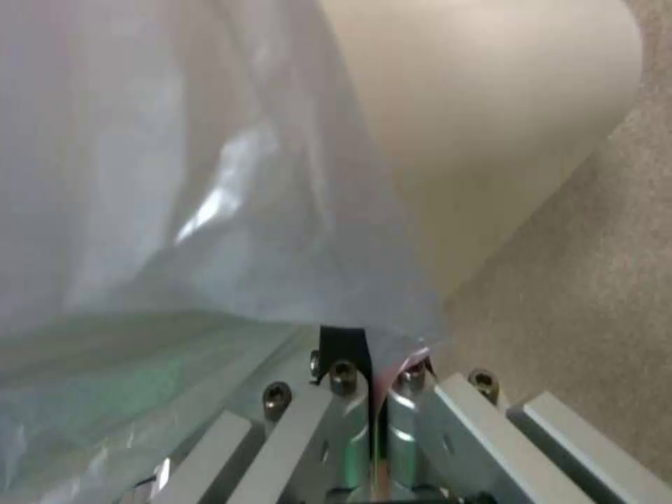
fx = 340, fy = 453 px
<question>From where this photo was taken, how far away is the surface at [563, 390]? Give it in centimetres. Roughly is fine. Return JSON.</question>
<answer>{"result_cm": 33}</answer>
